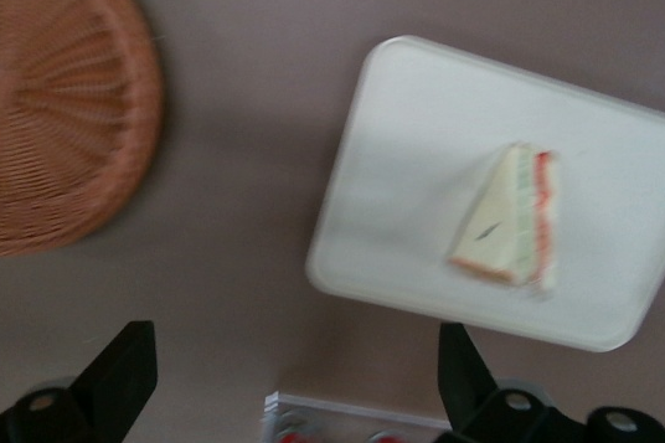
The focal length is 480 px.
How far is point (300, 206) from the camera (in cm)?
48.5
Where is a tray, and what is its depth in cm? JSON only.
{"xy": [410, 117], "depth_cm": 46.3}
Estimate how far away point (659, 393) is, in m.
0.572
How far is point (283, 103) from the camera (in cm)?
45.6
